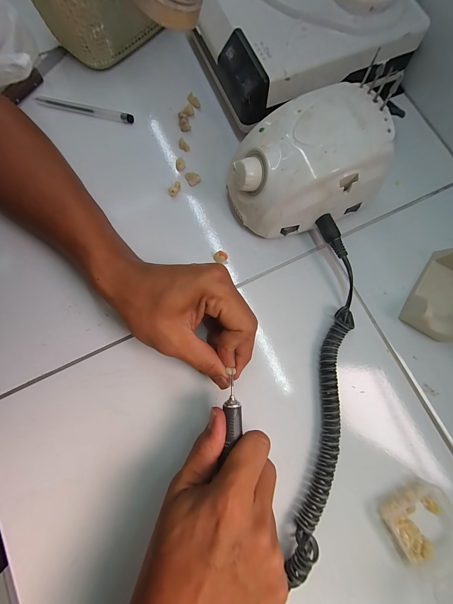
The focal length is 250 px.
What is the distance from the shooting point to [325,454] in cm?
22.5

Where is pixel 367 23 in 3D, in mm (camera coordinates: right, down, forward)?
(138, -273, 246)

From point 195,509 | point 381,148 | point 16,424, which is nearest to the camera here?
point 195,509

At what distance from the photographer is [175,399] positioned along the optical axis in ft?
0.809

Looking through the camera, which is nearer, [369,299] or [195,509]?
[195,509]

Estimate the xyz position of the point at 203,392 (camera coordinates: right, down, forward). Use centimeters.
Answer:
(-2.3, 8.9, 24.8)

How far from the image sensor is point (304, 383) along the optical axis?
9.85 inches

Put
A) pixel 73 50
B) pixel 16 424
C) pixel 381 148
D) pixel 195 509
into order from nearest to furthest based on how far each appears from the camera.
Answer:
pixel 195 509
pixel 381 148
pixel 16 424
pixel 73 50

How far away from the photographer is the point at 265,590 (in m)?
0.161

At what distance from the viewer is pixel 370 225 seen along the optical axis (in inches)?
11.23

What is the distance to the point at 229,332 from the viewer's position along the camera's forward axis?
20.3 cm

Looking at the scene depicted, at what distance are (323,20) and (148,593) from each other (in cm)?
49.7

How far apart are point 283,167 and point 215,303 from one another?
135 mm

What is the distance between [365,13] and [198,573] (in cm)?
47.7

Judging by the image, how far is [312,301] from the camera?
26.9 centimetres

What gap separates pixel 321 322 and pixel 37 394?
0.976 feet

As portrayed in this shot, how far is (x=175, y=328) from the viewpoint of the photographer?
0.198 m

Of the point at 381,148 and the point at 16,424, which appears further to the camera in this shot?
the point at 16,424

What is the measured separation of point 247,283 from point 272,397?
119mm

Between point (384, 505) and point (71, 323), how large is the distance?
345 mm

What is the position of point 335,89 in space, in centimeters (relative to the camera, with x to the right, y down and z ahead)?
(9.8, -19.0, 22.5)

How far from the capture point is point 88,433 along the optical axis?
0.785 ft

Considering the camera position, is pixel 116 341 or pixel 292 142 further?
pixel 116 341
